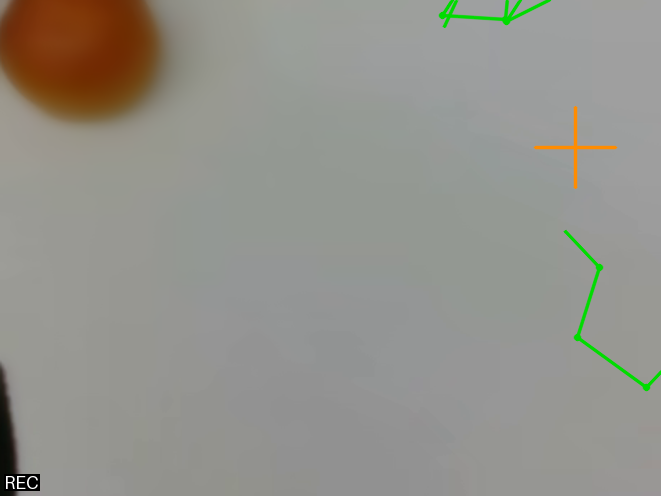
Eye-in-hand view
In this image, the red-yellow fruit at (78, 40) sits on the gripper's left.
